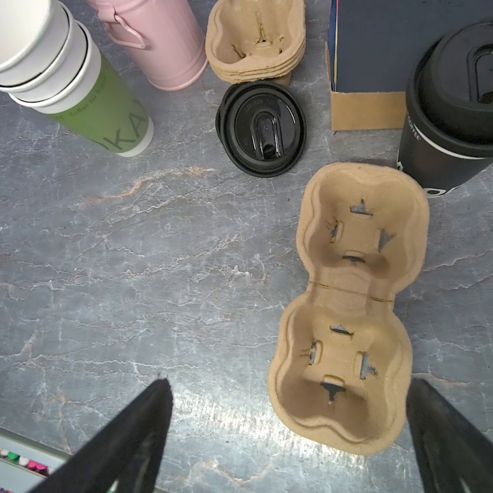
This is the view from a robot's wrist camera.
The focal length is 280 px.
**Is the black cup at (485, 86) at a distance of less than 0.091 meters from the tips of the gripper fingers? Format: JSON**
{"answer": false}

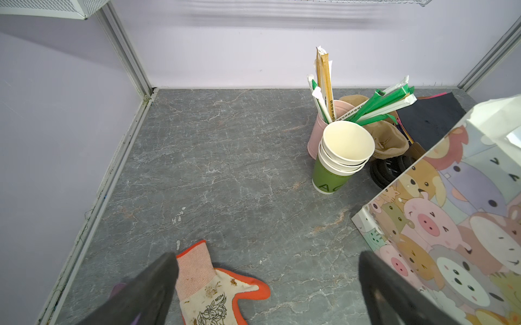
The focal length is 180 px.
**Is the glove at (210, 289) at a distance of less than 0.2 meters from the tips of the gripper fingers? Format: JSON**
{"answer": false}

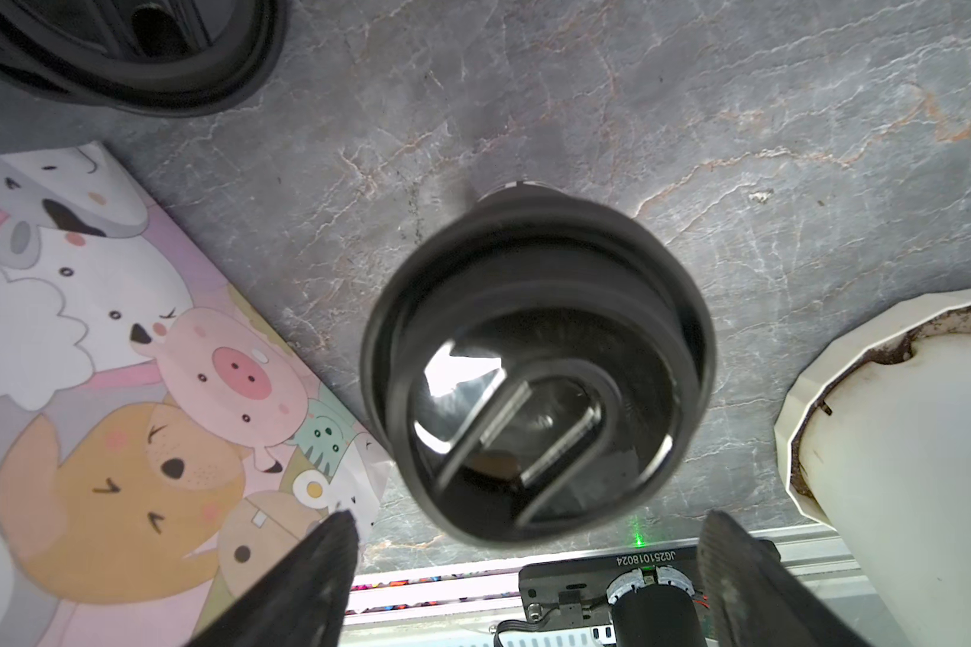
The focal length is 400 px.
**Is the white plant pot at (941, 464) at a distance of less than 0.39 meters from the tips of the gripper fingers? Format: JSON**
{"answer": true}

